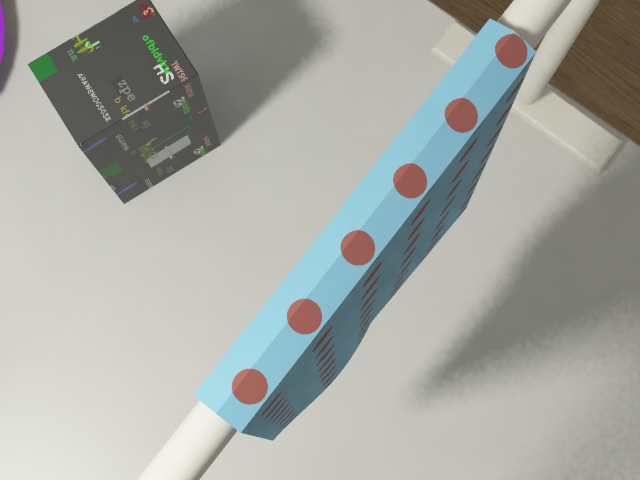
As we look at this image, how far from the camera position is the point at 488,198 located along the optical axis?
2.836ft

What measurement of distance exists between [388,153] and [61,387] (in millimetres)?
480

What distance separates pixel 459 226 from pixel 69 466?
0.341 metres

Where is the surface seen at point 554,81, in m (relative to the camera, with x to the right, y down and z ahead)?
(0.339, -0.229, 1.630)

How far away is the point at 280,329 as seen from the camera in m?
0.420

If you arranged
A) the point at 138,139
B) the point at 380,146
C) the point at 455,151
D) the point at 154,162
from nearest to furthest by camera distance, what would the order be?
1. the point at 455,151
2. the point at 138,139
3. the point at 154,162
4. the point at 380,146

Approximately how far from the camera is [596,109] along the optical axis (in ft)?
5.322

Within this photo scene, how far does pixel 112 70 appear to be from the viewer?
2.316ft

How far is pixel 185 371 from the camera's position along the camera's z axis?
840mm

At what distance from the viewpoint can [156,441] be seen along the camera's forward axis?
83.1 cm

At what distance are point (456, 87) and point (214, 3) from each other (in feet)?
1.612

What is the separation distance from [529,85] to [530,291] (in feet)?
0.506

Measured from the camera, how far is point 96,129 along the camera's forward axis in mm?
699

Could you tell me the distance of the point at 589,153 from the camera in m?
0.859

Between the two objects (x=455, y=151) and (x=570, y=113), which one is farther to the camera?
(x=570, y=113)

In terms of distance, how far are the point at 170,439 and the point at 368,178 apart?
124 mm

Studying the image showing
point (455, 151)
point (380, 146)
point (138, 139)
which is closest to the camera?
point (455, 151)

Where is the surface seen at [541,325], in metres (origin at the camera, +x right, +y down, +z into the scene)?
(0.166, 0.064, 0.847)

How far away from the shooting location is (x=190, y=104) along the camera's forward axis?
2.453 feet

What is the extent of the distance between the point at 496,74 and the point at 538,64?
1.180ft

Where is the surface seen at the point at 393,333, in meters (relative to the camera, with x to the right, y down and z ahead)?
(0.055, 0.070, 0.845)

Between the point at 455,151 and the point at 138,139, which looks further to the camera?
the point at 138,139
